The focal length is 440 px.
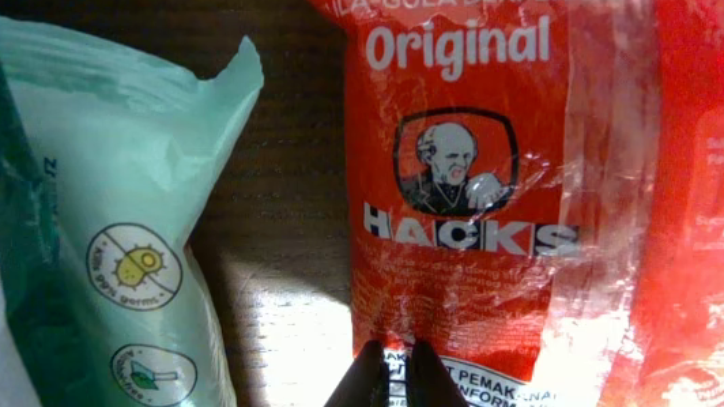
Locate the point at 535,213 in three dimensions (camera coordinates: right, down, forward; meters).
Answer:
(0.028, 0.002, 0.068)

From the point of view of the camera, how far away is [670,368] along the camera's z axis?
0.082 metres

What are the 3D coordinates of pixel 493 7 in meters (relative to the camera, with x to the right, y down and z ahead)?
(0.019, -0.028, 0.062)

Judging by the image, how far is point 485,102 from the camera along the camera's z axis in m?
0.065

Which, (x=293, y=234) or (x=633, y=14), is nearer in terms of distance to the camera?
(x=633, y=14)

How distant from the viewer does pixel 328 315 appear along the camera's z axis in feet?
0.343

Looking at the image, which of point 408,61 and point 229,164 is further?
point 229,164

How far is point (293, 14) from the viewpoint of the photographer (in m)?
0.080

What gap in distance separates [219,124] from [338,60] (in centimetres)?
2.8

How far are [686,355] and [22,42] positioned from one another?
12.3 cm

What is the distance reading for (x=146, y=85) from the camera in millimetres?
65

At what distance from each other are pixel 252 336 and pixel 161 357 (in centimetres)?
3.8

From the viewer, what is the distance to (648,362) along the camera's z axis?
8.1cm

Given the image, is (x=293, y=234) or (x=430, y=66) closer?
(x=430, y=66)

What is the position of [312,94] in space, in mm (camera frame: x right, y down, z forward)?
(-9, -21, 85)

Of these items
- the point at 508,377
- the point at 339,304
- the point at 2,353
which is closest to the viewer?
the point at 2,353

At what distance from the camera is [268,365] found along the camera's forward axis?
0.109m

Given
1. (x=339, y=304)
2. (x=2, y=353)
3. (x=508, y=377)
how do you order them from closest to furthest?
(x=2, y=353) → (x=508, y=377) → (x=339, y=304)

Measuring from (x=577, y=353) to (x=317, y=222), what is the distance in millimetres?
57

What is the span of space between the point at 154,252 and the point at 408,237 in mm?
40

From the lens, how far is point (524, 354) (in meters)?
0.078

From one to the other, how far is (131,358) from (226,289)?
33 mm

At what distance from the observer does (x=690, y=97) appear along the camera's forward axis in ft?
0.214
